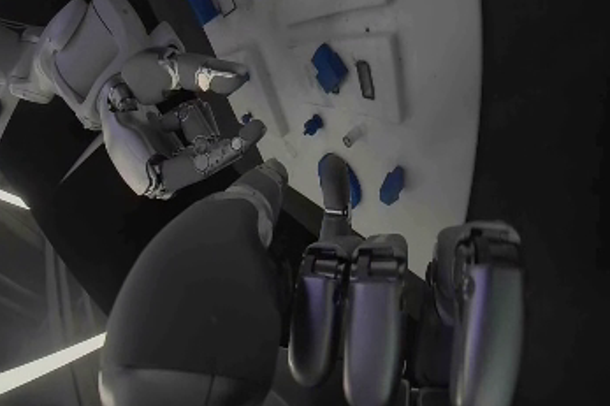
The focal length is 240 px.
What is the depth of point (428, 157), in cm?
15.4
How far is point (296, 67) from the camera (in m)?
0.208
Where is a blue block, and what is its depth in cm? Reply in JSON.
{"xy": [331, 67], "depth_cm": 15.8}
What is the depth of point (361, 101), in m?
0.169
